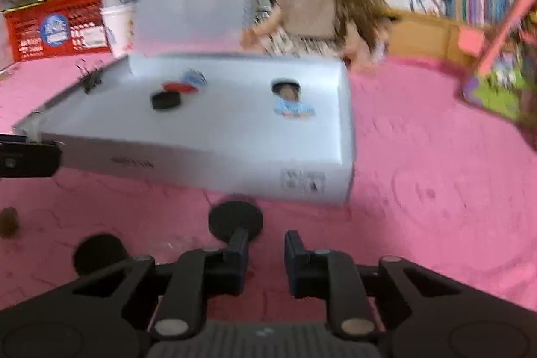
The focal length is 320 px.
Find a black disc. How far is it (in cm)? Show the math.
Position in the image: (230, 215)
Edges: (208, 222), (262, 218)
Size in the image = √((262 − 208)² + (222 − 218)²) = 54 px
True size ≈ 3.2 cm
Depth = focal length × true size ÷ size in the image = 320 × 3.2 ÷ 54 = 19.0 cm
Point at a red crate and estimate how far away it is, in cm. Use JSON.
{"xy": [66, 24], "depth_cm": 55.9}
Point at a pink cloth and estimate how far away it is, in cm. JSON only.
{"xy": [451, 190], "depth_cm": 22.0}
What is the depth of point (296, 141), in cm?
27.3
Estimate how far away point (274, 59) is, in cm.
38.3
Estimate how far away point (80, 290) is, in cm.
6.6
